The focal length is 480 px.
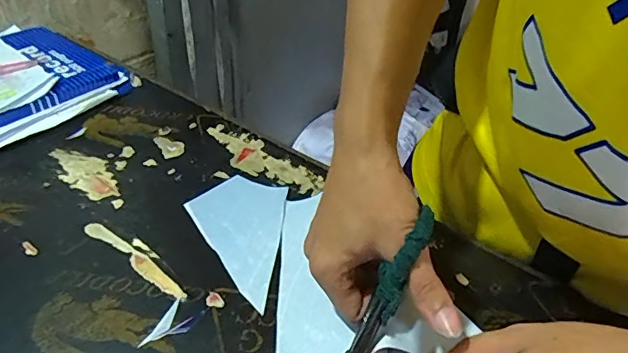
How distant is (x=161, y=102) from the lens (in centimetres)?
60.6

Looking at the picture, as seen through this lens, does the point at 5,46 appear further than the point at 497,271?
Yes

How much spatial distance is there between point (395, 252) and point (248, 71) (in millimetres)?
792

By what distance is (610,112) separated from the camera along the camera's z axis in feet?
0.677

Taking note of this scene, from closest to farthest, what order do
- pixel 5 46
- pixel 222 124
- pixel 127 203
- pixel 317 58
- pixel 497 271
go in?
pixel 497 271 < pixel 127 203 < pixel 222 124 < pixel 5 46 < pixel 317 58

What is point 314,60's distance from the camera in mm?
1234

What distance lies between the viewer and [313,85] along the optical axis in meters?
1.277

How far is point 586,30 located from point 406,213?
0.150 m

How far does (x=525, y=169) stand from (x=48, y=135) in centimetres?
47.7

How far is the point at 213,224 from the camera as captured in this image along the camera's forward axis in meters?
0.435

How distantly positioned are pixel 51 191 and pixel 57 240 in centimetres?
7.1

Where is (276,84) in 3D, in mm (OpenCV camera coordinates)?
(-89, -219, 1138)

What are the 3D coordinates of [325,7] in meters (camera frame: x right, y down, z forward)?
(0.028, -0.410, 1.166)

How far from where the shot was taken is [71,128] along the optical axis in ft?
1.759

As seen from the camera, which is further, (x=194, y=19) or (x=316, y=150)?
(x=316, y=150)

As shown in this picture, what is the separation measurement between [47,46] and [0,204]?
0.280m

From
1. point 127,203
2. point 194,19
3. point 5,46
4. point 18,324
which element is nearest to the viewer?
point 18,324

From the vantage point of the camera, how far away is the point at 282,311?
1.213 feet

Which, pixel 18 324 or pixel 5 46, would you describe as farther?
pixel 5 46

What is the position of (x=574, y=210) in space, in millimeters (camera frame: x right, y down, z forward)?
(147, 19, 270)

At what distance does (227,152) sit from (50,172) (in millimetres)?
178

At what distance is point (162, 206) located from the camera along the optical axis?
0.457m

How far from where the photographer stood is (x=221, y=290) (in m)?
0.383
